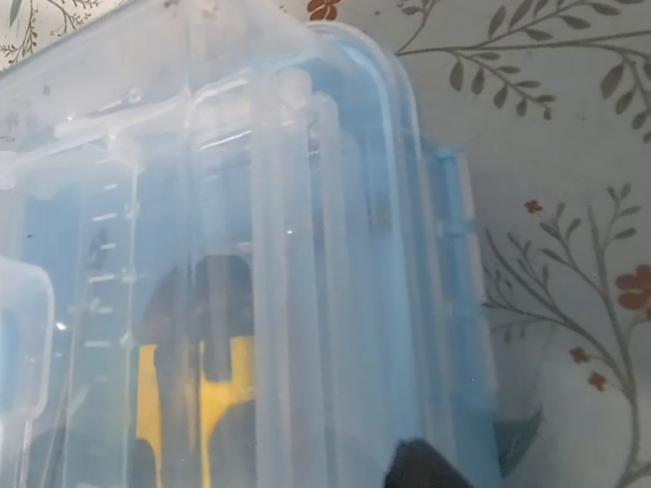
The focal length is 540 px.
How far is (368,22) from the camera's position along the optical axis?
21.7 centimetres

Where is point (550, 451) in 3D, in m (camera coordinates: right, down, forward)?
(0.056, 0.050, 0.177)

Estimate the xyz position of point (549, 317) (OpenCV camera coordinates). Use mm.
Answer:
(60, 17, 181)

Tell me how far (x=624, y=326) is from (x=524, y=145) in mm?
53

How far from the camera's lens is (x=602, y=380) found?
17.4 cm

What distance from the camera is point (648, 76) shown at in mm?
177

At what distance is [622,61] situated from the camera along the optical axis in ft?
0.59

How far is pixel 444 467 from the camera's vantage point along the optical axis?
0.307 feet

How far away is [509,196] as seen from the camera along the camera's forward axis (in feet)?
0.62

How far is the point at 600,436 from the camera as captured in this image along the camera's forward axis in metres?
0.17

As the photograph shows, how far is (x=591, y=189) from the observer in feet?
0.59

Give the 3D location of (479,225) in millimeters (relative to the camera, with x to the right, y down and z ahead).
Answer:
(45, -7, 192)

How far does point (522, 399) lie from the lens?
0.18 m

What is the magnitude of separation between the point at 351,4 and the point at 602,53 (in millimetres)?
88
